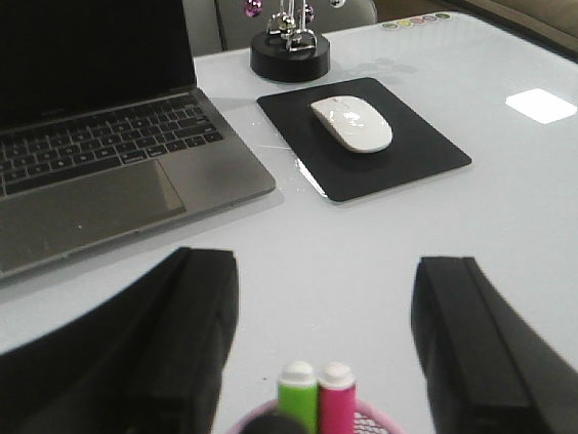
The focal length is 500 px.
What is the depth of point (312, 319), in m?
0.355
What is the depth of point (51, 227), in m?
0.400
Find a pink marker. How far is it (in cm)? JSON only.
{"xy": [335, 378], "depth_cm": 20.0}
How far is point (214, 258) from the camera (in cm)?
10.8
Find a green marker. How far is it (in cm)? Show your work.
Position in the image: (297, 381)
Opposite edges: (279, 400), (317, 400)
Span in pixels = 317 − 279 = 38 px
Physical span ≈ 1.5 cm
Depth = focal length × physical span ÷ span in pixels = 500 × 1.5 ÷ 38 = 19.7 cm
